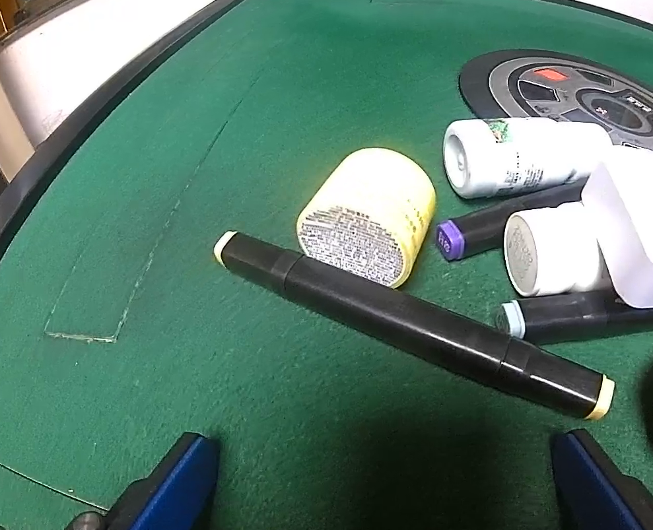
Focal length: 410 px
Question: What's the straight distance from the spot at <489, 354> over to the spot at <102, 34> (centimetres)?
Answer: 81.9

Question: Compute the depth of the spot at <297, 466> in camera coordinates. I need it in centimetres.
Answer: 9.9

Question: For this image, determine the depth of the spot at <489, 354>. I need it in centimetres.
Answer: 10.4

